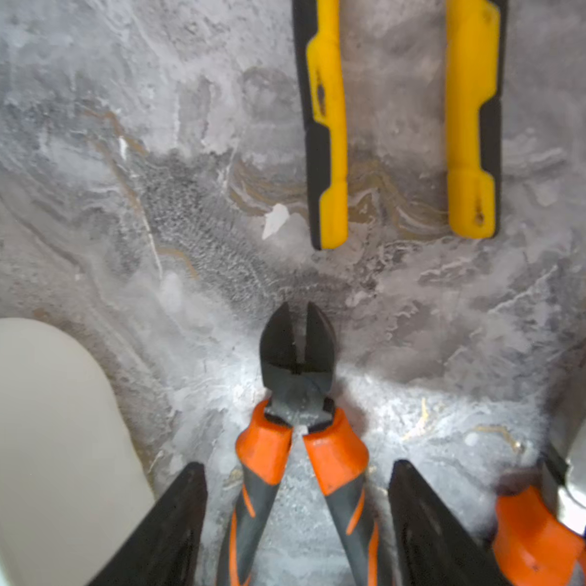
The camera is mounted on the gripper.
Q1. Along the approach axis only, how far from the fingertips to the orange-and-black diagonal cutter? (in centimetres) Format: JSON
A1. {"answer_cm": 2.4}

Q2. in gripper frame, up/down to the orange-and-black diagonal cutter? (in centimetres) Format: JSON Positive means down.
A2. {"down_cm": -0.5}

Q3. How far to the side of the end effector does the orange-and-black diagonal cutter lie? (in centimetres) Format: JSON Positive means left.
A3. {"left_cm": 0.2}

